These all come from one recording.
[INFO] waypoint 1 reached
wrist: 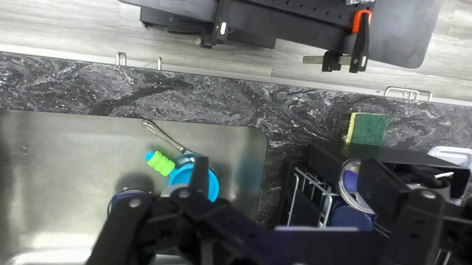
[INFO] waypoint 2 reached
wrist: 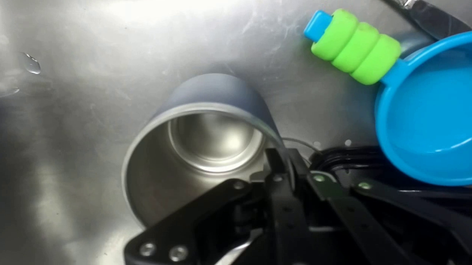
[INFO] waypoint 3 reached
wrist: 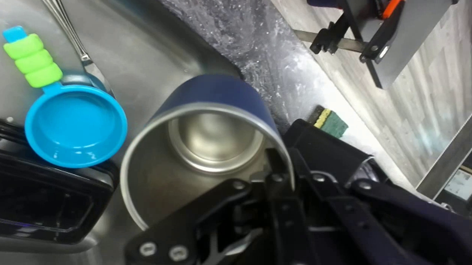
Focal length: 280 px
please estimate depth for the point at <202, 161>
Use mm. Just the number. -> 219
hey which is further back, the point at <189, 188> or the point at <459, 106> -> point at <459, 106>
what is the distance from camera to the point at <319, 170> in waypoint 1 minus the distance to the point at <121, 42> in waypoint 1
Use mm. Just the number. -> -688
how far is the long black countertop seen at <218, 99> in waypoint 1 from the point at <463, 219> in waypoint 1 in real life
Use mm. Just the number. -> 418
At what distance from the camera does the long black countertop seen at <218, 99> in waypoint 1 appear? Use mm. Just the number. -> 499
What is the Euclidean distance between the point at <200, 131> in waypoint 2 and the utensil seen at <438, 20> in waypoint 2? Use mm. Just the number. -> 206
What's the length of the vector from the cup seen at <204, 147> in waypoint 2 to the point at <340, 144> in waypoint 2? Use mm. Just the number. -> 133
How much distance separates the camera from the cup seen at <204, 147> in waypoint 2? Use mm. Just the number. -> 231
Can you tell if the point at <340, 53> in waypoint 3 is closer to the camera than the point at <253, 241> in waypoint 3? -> no
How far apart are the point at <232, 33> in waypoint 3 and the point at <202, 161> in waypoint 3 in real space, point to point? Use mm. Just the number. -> 166
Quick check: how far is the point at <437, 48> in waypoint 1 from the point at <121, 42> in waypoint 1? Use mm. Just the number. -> 1760
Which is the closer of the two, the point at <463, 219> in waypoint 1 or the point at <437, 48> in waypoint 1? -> point at <463, 219> in waypoint 1
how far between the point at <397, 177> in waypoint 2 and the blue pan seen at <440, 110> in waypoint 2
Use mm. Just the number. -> 71
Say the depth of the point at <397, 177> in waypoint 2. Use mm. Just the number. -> 250
